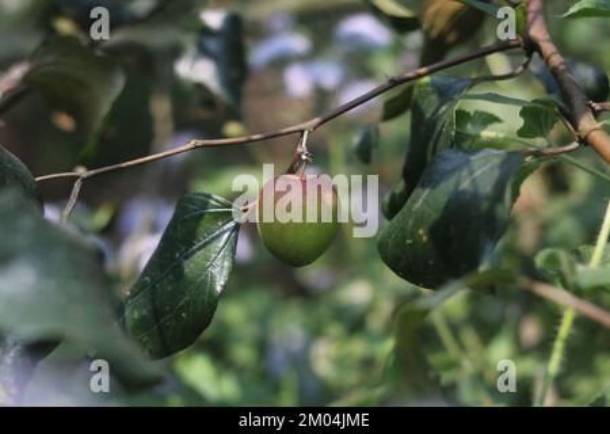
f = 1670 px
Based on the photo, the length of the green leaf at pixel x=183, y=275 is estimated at 5.4 cm.
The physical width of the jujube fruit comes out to 2.6 cm.
